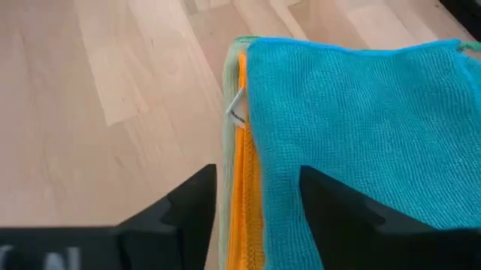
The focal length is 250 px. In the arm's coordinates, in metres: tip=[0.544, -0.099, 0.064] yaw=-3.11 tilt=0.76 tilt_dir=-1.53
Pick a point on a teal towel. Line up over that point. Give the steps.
Teal towel: at (361, 128)
Spot straight below the gripper: (262, 183)
Gap right in the picture ≈ 0.053 m
Gap up in the picture ≈ 0.029 m
Picture right, in the arm's axes = (cos(yaw), sin(yaw)) = (cos(-3.11), sin(-3.11)) = (-1.000, -0.032)
Picture up, in the arm's axes = (-sin(yaw), cos(yaw)) = (0.032, -1.000)
Move = gap right × picture right + gap up × picture up = 0.053 × (-1.000, -0.032) + 0.029 × (0.032, -1.000) = (-0.052, -0.031) m
Goal = tip + move = (0.544, -0.099) + (-0.052, -0.031) = (0.492, -0.130) m
Distance to move = √((-0.052)² + (-0.031)²) = 0.061 m
Lined up before moving (within 0.02 m)? 0.061 ≥ 0.02, so no
